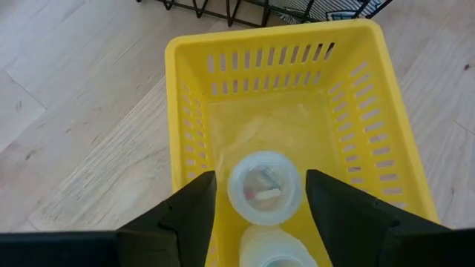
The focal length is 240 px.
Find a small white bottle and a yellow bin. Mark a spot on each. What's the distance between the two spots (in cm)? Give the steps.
Small white bottle: pixel (265, 187), depth ≈ 13.8 cm
Yellow bin: pixel (189, 141), depth ≈ 12.2 cm
Offset across the image ≈ 4.8 cm
Depth offset = 13.8 - 12.2 = 1.6 cm
Total distance = sqrt(offset across the image^2 + depth offset^2) = sqrt(4.8^2 + 1.6^2) = 5.1 cm
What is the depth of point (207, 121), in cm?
16.1
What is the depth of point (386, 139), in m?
0.119
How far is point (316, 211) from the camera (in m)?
0.095
